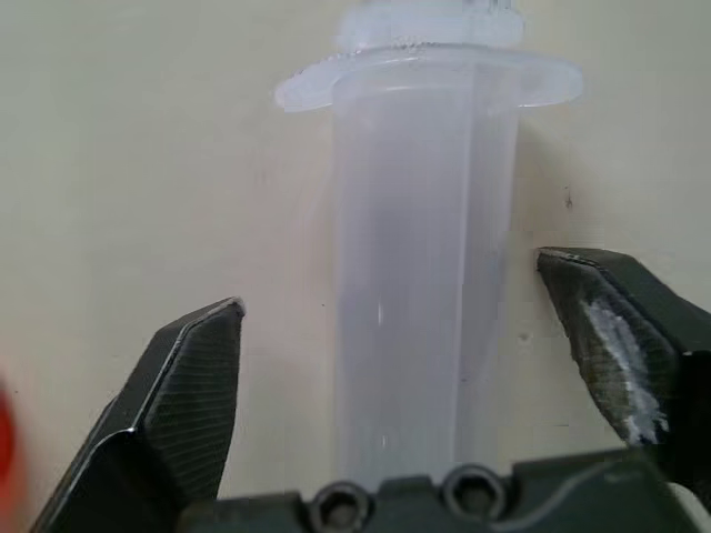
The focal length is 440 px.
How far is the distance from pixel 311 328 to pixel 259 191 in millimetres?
40

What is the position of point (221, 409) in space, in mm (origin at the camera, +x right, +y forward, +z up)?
(-23, 80, -26)

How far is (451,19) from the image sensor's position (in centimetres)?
8.6

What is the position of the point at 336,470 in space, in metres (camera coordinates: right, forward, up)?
(-0.003, 0.107, -0.050)

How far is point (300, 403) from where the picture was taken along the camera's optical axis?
11.4cm

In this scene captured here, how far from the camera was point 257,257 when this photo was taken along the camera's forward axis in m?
0.12

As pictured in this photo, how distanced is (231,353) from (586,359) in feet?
0.22

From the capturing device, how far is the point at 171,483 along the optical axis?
6.5cm

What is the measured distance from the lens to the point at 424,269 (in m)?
0.09

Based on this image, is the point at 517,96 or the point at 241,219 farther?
the point at 241,219

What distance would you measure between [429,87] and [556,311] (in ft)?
0.17

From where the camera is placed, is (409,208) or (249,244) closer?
(409,208)

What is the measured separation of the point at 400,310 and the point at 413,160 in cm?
3.1

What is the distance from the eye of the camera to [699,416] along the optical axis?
61mm

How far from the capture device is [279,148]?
4.67 inches

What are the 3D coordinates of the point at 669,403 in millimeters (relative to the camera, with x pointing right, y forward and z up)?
(46, 62, -20)

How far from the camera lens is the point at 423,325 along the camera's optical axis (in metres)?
0.09

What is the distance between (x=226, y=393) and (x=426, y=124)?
0.211 feet

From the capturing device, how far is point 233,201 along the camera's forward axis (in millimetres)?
122

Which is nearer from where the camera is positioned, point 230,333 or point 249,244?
point 230,333
